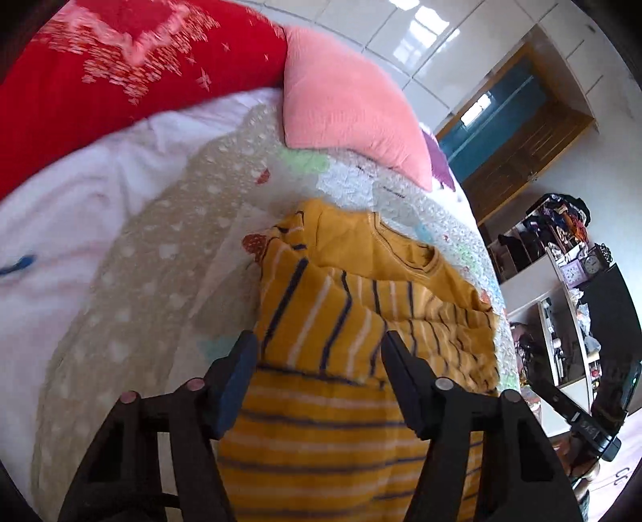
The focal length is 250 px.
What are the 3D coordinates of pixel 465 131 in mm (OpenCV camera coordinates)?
(1767, -1674, 2248)

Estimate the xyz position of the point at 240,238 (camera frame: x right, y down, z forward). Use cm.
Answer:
(-7.8, -3.1, 23.7)

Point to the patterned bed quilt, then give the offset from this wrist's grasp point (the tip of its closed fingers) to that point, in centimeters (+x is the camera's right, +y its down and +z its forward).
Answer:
(401, 192), offset (17.2, -19.5, 34.4)

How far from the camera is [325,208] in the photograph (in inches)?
11.32

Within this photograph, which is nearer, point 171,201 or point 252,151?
point 171,201

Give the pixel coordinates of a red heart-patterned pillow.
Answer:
(120,72)

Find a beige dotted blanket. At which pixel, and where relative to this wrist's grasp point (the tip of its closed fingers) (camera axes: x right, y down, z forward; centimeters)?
[160,260], offset (-13.4, -4.3, 4.8)

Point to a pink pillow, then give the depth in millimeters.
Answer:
(345,100), 347 millimeters

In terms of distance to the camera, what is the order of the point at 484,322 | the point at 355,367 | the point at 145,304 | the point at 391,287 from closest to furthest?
the point at 145,304
the point at 355,367
the point at 391,287
the point at 484,322

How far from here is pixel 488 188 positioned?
2.187m

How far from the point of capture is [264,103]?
389 millimetres

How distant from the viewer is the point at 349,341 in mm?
207

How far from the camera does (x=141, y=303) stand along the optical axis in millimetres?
153

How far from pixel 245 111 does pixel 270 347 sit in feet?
1.272

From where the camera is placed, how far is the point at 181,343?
160 millimetres

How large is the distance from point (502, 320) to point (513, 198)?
7.378 ft

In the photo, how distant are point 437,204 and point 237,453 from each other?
2.099ft

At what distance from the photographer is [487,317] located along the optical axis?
0.344 metres

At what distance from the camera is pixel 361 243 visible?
30.6cm

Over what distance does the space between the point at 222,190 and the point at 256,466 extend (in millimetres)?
267
